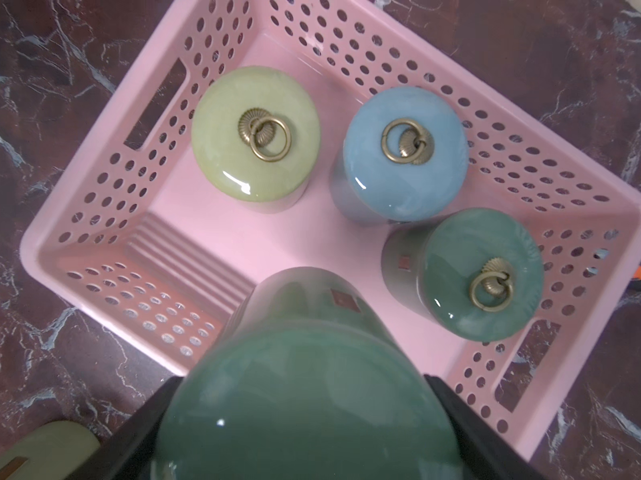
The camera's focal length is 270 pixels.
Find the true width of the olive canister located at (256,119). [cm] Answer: 7.8 centimetres
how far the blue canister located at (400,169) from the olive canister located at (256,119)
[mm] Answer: 89 millimetres
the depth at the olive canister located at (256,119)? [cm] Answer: 15.5 centimetres
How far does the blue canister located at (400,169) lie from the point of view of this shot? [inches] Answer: 6.3 inches
